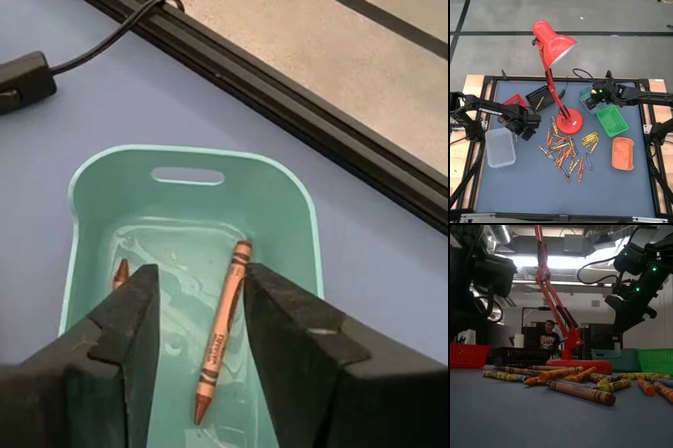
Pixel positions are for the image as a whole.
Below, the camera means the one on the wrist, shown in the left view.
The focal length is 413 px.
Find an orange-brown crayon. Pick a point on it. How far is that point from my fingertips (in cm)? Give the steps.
Where the fingertips would meet: pixel (204, 290), depth ≈ 10.9 cm
Orange-brown crayon: pixel (220, 328), depth ≈ 20.3 cm
Forward = object depth - fingertip depth = 20.3 - 10.9 = 9.4 cm
Right of the fingertips ≈ 1.7 cm
Down from the fingertips ≈ 3.5 cm
Straight-line distance = √(forward² + right² + down²) = √(9.4² + 1.7² + 3.5²) = 10.2 cm
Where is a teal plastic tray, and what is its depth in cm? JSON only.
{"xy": [290, 233], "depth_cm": 18.8}
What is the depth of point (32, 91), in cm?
24.7
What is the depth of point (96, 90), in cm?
26.5
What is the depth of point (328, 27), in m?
1.38
